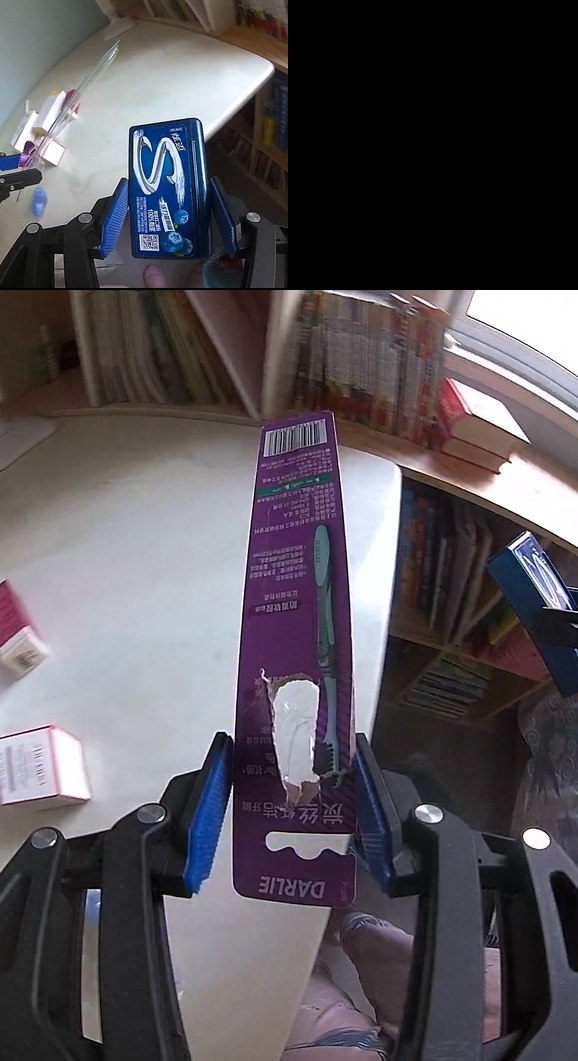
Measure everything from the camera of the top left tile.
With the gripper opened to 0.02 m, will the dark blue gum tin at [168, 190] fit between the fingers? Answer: No
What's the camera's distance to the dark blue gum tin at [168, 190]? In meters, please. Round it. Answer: 0.11 m
